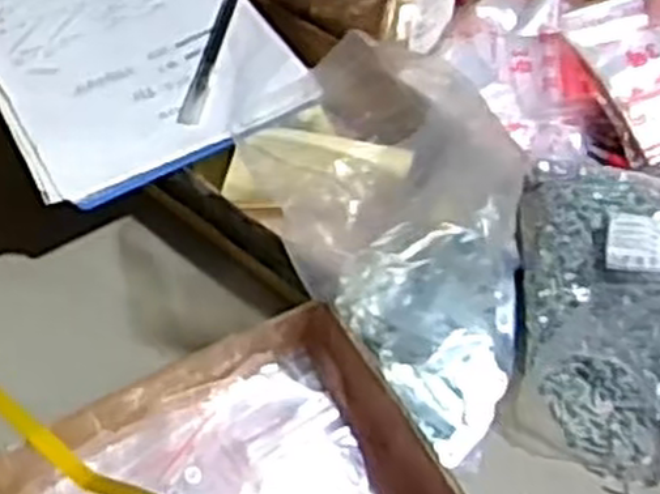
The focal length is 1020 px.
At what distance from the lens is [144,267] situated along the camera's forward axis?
75.5 centimetres

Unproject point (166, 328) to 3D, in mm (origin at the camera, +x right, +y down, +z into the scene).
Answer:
(-116, 58, 728)

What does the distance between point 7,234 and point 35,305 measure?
0.217ft

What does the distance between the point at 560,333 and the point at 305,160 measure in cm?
21.5

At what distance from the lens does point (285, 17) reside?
0.81 meters

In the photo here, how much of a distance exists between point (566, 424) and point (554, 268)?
0.350 feet

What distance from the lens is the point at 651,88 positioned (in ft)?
2.75

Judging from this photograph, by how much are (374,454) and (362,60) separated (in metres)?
0.25

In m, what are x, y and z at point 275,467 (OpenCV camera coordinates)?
(-0.035, 0.137, 0.653)

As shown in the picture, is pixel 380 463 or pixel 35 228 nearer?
pixel 380 463

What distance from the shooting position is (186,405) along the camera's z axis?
673mm

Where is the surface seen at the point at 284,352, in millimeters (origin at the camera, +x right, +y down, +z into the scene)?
(-31, 71, 699)

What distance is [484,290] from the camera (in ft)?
2.41

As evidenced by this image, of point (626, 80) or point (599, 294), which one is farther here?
point (626, 80)

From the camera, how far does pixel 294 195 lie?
66.8 cm

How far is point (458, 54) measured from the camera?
34.22 inches

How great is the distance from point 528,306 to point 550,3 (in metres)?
0.31

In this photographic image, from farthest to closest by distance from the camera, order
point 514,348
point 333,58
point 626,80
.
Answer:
point 626,80 > point 514,348 > point 333,58

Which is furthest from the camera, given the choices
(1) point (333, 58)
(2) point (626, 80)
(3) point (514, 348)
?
(2) point (626, 80)

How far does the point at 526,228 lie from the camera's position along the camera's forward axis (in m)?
0.78

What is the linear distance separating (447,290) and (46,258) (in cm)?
29.5

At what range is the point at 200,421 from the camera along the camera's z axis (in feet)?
2.19
